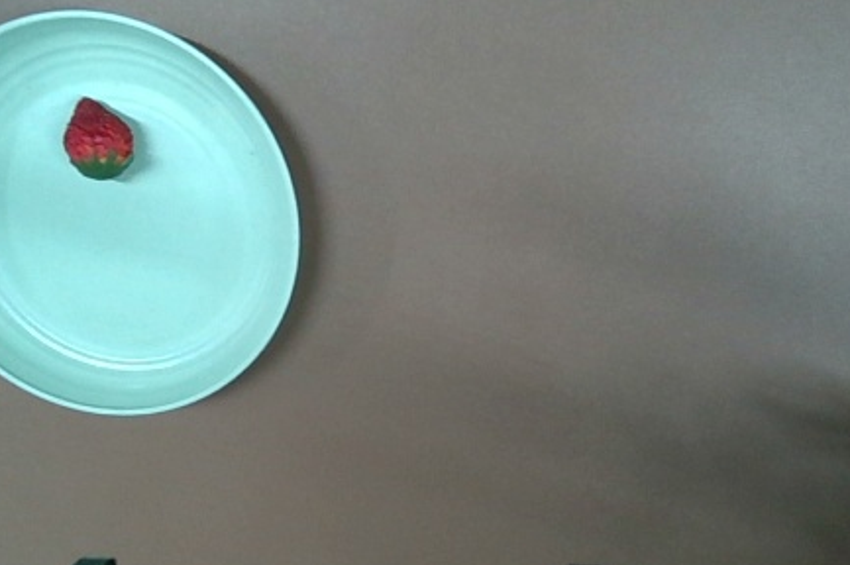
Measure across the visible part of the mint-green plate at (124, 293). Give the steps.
Real size ≈ 19.8 cm
Edges: (4, 23), (193, 400)
Size in the image = √((193 - 4)² + (400 - 23)²) = 422 px
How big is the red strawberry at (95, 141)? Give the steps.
Real size ≈ 3.1 cm
Edges: (68, 122), (126, 163)
Size in the image = √((126 - 68)² + (163 - 122)²) = 71 px
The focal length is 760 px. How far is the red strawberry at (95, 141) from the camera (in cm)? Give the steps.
Depth = focal length × real size / size in the image = 760 × 3.1 / 71 = 33.2 cm
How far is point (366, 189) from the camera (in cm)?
38.1
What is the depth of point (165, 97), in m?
0.369
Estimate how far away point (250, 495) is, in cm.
43.8
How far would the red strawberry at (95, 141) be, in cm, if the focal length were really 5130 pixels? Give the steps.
Depth = focal length × real size / size in the image = 5130 × 3.1 / 71 = 224.0 cm
